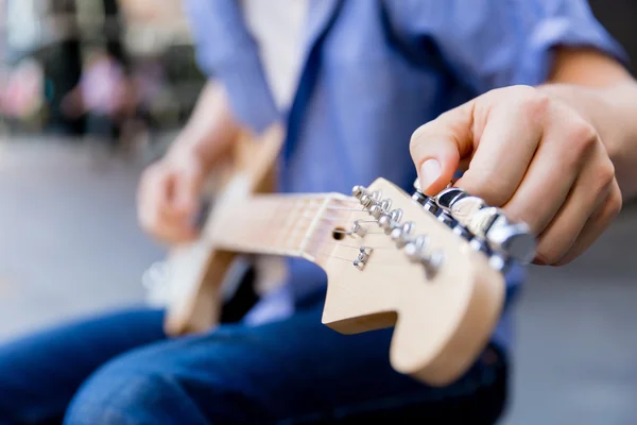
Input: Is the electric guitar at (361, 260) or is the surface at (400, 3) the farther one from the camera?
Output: I think the surface at (400, 3).
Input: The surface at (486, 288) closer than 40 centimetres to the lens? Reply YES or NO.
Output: NO
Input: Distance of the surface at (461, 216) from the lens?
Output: I'd estimate 94.2 centimetres.
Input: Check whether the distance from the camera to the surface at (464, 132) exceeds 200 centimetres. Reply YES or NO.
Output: NO
